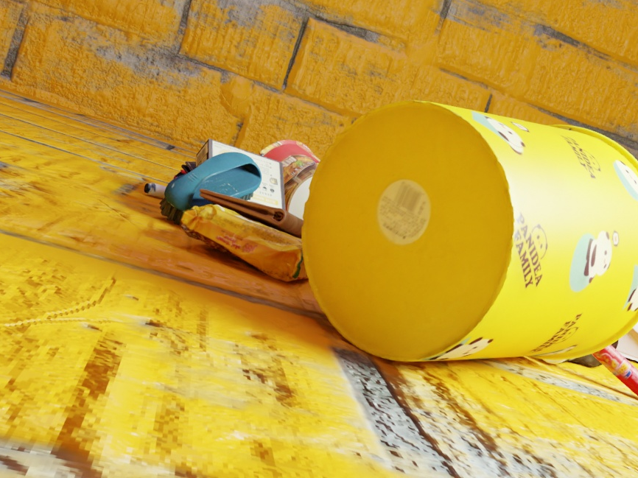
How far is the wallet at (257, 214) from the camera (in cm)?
74.4
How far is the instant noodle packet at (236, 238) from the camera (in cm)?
66.6
